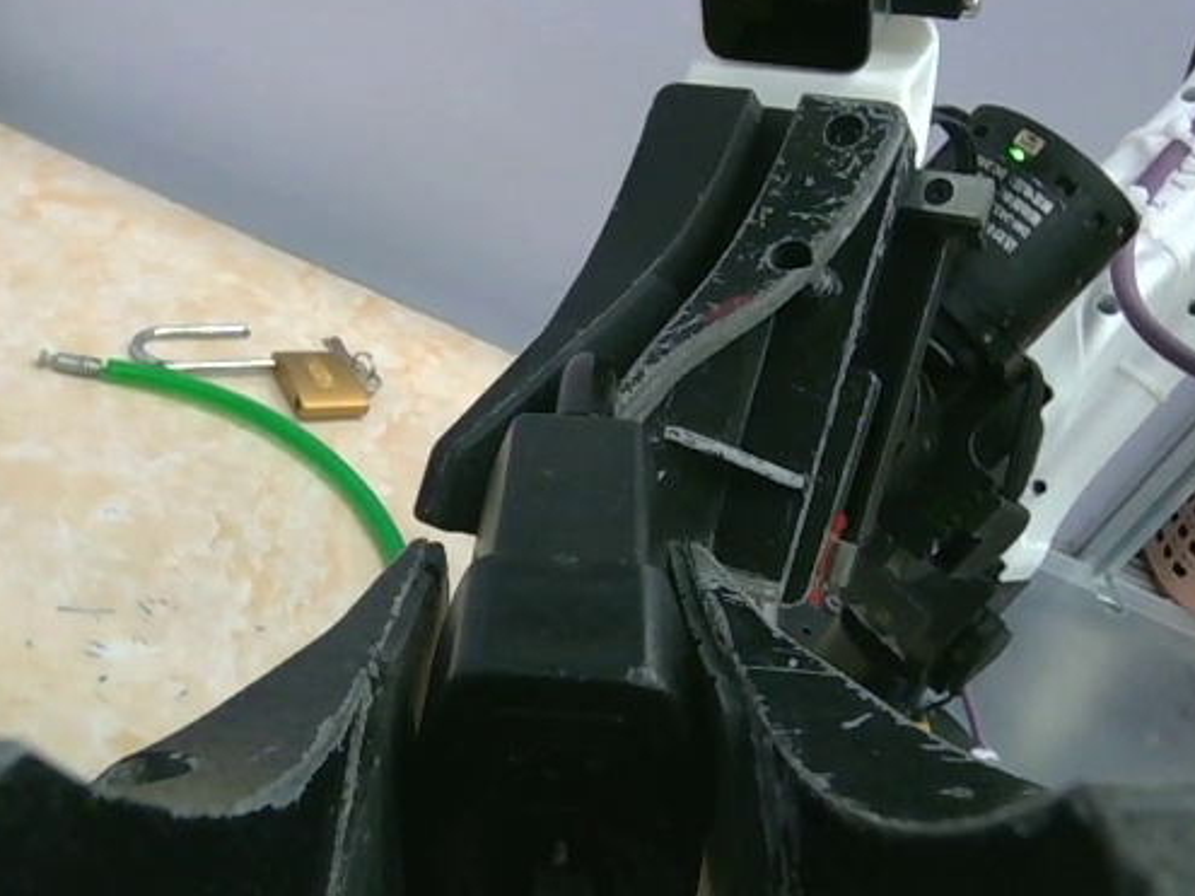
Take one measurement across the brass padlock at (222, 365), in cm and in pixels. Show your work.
Actual span ≈ 14.9 cm
Edges: (130, 354), (377, 385)
Apparent span = √((377 − 130)² + (385 − 354)²) = 249 px
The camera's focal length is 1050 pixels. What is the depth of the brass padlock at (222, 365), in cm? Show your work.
Distance = focal length × actual span / apparent span = 1050 × 14.9 / 249 = 62.8 cm
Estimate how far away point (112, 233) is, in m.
0.72
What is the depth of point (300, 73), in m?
0.78
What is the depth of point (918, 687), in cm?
54.0
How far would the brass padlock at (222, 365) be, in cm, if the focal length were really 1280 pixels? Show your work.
Distance = focal length × actual span / apparent span = 1280 × 14.9 / 249 = 76.6 cm
